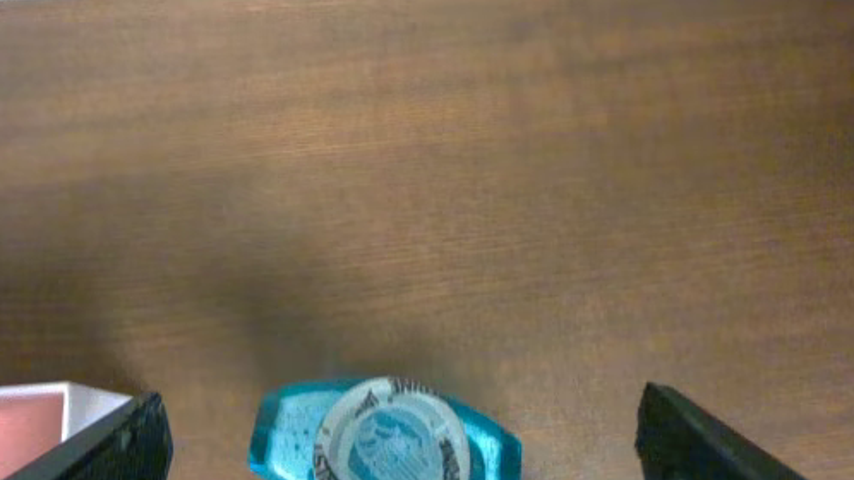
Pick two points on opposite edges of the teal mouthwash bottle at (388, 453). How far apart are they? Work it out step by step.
Real size ≈ 7.4 cm
Edge pixels: (249, 453), (520, 453)
Size in pixels = 520 - 249 = 271 px
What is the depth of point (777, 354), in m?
0.292
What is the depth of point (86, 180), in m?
0.320
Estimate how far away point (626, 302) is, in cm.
30.1
